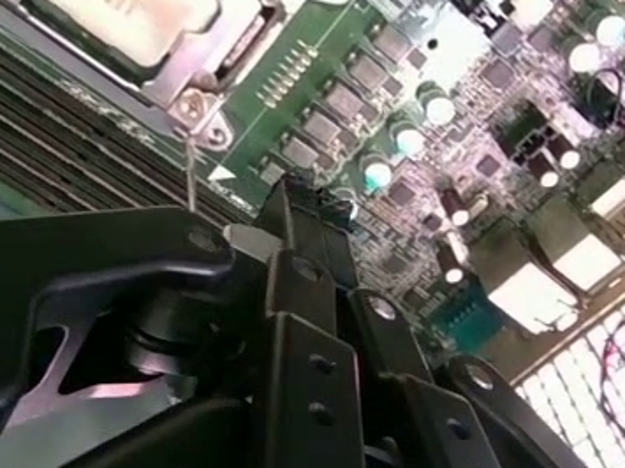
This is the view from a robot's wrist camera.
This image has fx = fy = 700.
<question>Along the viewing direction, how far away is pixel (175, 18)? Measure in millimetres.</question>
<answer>189 millimeters</answer>
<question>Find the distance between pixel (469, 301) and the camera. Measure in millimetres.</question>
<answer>246 millimeters</answer>
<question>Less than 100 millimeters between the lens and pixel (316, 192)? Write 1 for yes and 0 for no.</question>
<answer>0</answer>
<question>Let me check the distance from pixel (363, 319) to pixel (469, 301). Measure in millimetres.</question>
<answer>136 millimeters</answer>
